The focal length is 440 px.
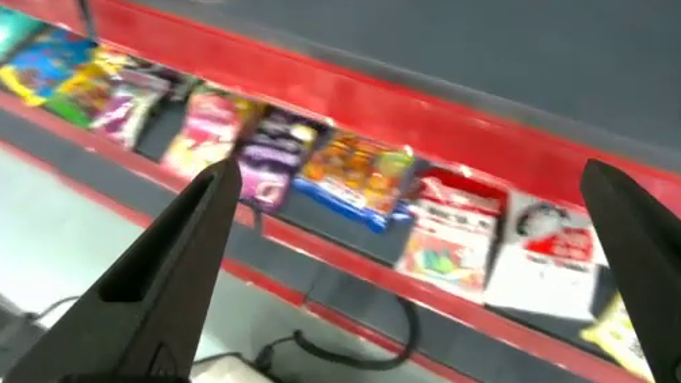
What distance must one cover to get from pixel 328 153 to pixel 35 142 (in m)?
1.090

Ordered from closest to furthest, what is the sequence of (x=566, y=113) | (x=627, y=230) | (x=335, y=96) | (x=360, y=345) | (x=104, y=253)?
(x=627, y=230) → (x=566, y=113) → (x=335, y=96) → (x=360, y=345) → (x=104, y=253)

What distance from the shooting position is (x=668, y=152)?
0.692 feet

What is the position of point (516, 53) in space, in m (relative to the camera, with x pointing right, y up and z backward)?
(0.103, 0.081, -0.256)

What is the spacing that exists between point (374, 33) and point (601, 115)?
0.463 ft

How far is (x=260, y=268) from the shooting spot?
1089 millimetres

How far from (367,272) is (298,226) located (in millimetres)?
126

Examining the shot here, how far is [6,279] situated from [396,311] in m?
1.093

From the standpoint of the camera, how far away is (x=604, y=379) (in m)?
0.548

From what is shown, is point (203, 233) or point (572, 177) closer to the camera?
point (203, 233)

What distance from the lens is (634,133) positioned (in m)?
0.218

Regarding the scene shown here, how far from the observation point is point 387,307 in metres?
0.998

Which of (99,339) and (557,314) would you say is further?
(557,314)

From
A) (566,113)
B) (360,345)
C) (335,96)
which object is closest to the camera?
(566,113)

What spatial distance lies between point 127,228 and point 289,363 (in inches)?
24.27

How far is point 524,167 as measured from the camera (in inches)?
9.71

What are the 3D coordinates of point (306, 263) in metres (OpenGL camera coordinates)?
(-0.080, -0.172, -1.074)

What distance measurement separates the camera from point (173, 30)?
0.326 meters

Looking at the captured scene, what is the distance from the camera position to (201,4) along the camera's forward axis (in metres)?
0.316

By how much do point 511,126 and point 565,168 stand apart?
3.7cm

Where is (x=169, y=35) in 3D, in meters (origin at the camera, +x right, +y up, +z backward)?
(-0.122, 0.112, -0.331)

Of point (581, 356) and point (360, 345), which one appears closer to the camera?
point (581, 356)

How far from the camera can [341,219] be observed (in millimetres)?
675
